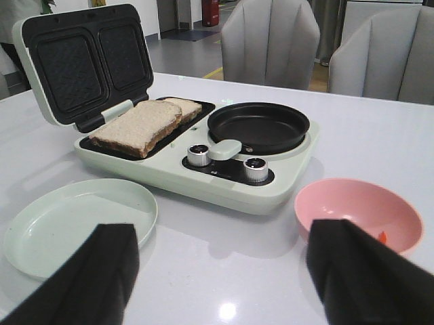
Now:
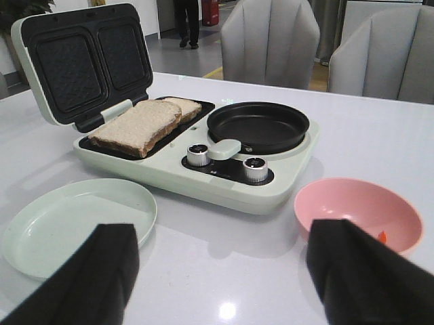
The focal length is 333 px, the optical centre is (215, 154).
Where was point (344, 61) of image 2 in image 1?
[344, 62]
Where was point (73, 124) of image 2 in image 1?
[74, 124]
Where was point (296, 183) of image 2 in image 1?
[296, 183]
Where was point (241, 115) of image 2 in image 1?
[241, 115]
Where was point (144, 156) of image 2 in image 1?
[144, 156]
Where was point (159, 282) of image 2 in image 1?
[160, 281]
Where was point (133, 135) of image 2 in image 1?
[133, 135]
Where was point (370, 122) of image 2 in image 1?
[370, 123]
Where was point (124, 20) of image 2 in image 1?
[125, 21]
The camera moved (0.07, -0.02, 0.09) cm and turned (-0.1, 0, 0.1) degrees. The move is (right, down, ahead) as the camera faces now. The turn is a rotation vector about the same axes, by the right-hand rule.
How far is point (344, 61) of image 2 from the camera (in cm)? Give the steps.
In image 1: (344, 62)
Lens distortion: small
With the camera's turn undone = (344, 62) rotated by (0.1, 0, -0.1) degrees = (344, 61)
Disparity in x = 344 - 344 = 0 px, too small to triangulate
Estimated depth ≈ 118.3 cm
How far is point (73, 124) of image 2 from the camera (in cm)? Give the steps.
In image 1: (74, 124)
Lens distortion: small
With the camera's turn undone = (74, 124) rotated by (0.1, 0, -0.1) degrees = (74, 124)
Disparity in x = 74 - 73 = 1 px, too small to triangulate
Estimated depth ≈ 55.7 cm
